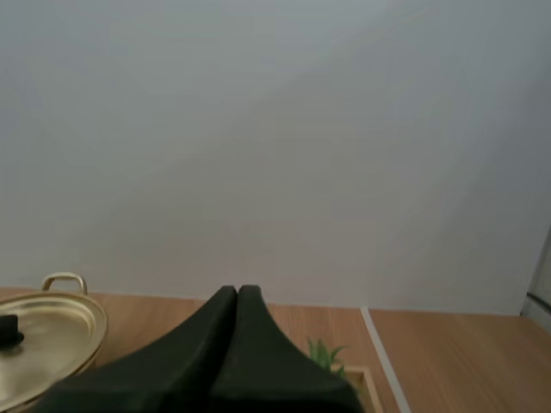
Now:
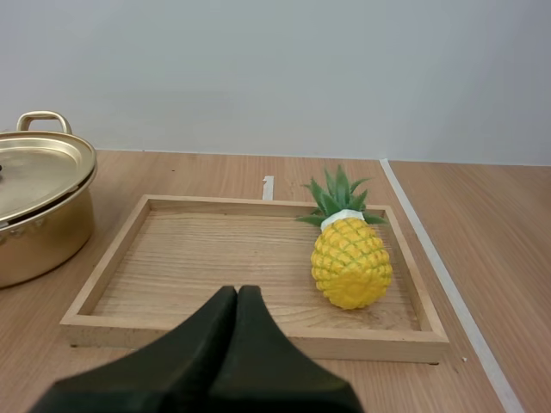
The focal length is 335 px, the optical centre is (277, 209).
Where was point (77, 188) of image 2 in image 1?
[89, 358]
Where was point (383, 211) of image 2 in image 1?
[362, 373]
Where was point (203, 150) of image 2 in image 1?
[200, 296]
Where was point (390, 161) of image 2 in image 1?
[370, 309]
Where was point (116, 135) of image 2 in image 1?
[122, 281]
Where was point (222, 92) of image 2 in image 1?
[221, 249]
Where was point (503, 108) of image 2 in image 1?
[463, 267]
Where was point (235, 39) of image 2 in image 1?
[235, 210]
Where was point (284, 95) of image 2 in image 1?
[275, 254]
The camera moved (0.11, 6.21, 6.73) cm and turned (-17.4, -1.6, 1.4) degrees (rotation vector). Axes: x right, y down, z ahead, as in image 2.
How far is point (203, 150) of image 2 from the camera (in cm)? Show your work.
Match in image 1: (200, 296)
Lens distortion: small
Without the rotation = (200, 296) rotated by (17.4, 1.6, -1.4) degrees = (213, 194)
Disparity in y = 194 - 150 = 44 px
Pixels from centre = 194 - 209 = -15 px
Depth = (focal length * move down - pixels from centre * move ahead) / disparity = (335 * 6.21 - (-15) * 6.73) / 44 = (2080.35 - (-100.95)) / 44 = 2181.3 / 44 = 49.6 cm
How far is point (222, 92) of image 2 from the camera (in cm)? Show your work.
Match in image 1: (221, 249)
Lens distortion: small
Without the rotation = (221, 249) rotated by (17.4, 1.6, -1.4) degrees = (230, 148)
Disparity in y = 148 - 92 = 56 px
Pixels from centre = 148 - 209 = -61 px
Depth = (focal length * move down - pixels from centre * move ahead) / disparity = (335 * 6.21 - (-61) * 6.73) / 56 = (2080.35 - (-410.53)) / 56 = 2490.88 / 56 = 44.5 cm
